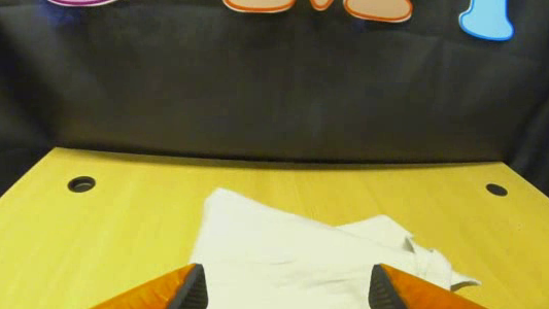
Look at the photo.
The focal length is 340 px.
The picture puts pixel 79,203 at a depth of 48 centimeters.
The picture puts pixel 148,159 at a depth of 65 centimeters.
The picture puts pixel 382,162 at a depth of 67 centimeters.
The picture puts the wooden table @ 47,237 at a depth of 39 centimeters.
